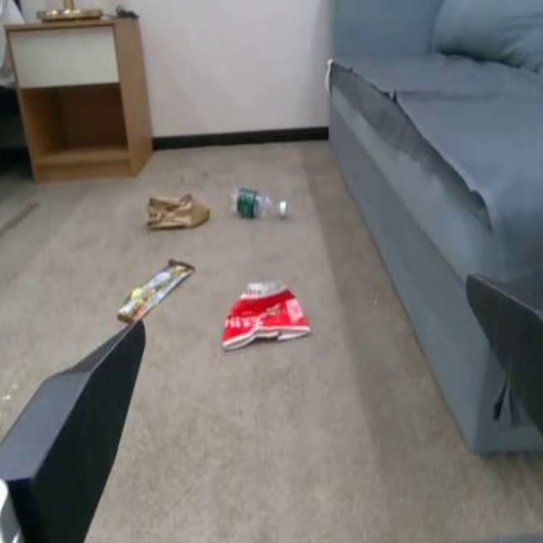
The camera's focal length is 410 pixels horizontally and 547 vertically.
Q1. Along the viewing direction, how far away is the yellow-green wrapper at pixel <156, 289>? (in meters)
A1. 0.900 meters

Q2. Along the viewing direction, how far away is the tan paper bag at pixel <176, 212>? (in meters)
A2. 1.163 meters

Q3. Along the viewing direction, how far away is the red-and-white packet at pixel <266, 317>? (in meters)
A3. 0.775 meters

